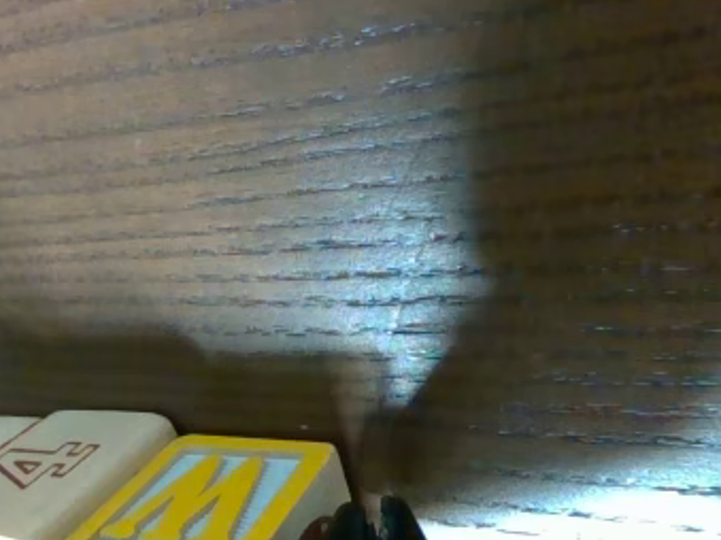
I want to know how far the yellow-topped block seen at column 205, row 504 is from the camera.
9.2 centimeters
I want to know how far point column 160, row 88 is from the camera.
9.4 centimeters
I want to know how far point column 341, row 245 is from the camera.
9.1 centimeters
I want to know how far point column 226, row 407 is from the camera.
10.9 centimeters
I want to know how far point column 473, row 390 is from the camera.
9.1 centimeters
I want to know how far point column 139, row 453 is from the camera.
10.5 centimeters
